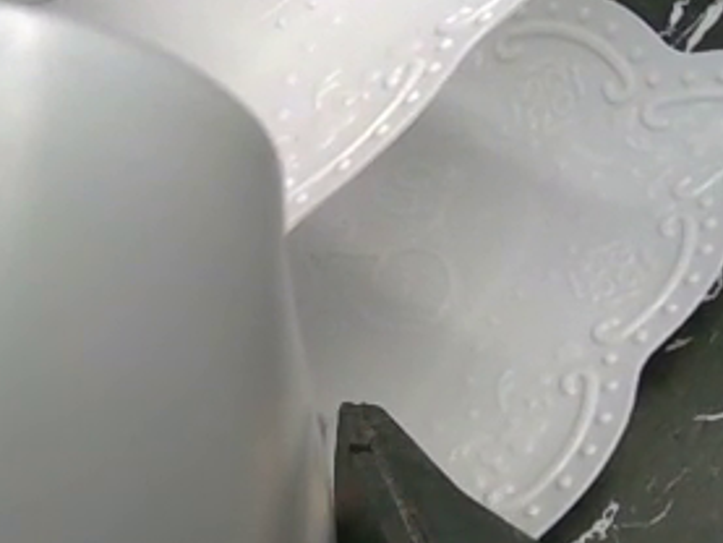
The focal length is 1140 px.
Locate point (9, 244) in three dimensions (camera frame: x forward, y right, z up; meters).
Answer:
(0.079, -0.025, 0.002)

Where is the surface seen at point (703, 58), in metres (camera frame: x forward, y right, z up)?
(0.321, 0.093, 0.058)

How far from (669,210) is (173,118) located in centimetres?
23.8

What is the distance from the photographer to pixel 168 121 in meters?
0.089

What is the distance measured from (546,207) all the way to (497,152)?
0.023 meters

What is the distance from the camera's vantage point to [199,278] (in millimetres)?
89

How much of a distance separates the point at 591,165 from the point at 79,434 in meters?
0.264

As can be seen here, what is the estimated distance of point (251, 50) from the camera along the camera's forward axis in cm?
19.1

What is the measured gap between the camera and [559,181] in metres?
0.326

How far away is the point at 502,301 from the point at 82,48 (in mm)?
234

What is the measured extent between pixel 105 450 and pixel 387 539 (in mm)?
28

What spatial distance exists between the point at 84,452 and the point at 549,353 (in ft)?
0.748

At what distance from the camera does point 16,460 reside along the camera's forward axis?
0.248ft

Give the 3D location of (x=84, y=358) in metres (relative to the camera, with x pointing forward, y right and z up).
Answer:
(0.080, -0.020, -0.006)

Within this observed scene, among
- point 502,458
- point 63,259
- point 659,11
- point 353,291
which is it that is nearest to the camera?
point 63,259

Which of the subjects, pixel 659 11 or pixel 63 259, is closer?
pixel 63 259

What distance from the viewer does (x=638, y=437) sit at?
0.957 ft

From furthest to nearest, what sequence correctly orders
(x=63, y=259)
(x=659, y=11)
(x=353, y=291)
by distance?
(x=659, y=11)
(x=353, y=291)
(x=63, y=259)

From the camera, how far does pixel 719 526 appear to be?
0.278 metres

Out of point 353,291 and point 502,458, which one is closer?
point 502,458

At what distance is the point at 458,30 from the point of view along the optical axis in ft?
0.586

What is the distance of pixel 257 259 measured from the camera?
99 millimetres
